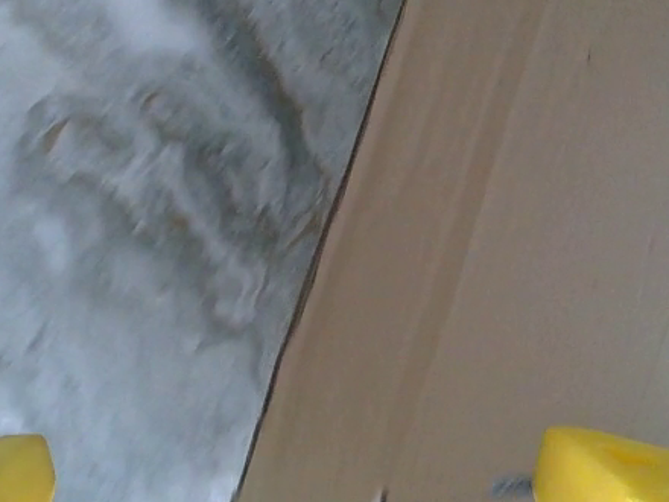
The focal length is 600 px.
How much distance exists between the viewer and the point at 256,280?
0.666 feet

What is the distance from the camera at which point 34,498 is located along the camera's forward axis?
0.084m

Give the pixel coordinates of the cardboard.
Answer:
[519,177]

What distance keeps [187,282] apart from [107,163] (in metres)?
0.049

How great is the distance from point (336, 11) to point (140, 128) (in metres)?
0.066

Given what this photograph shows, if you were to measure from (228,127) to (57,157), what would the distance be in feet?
0.157

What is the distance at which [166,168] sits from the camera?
0.161 metres

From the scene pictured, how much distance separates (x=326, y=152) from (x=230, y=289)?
5.5 centimetres

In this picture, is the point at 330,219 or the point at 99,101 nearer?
the point at 99,101

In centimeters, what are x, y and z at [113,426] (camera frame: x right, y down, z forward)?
(-7.4, 5.9, 19.5)

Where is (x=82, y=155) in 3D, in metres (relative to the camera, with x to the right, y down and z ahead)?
(-0.064, -0.024, 0.145)

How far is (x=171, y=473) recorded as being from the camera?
0.224 metres

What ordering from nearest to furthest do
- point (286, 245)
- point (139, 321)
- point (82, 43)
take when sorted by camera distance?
point (82, 43)
point (139, 321)
point (286, 245)

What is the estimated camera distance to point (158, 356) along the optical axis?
7.58 inches

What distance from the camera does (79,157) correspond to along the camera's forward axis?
0.145 m

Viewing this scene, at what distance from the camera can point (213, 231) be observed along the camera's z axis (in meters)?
0.182

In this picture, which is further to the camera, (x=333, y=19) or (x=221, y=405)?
(x=221, y=405)

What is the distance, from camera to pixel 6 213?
140 mm
